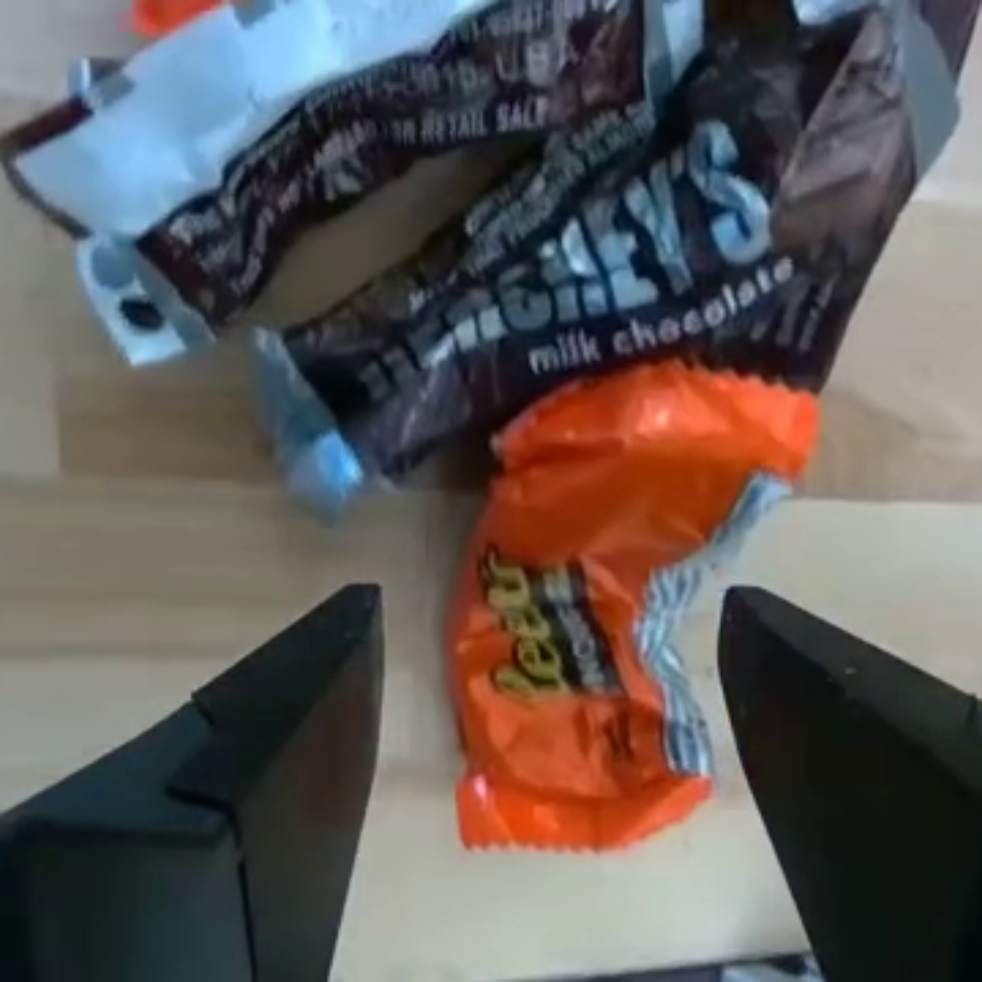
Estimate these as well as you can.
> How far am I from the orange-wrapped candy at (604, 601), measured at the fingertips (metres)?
0.006
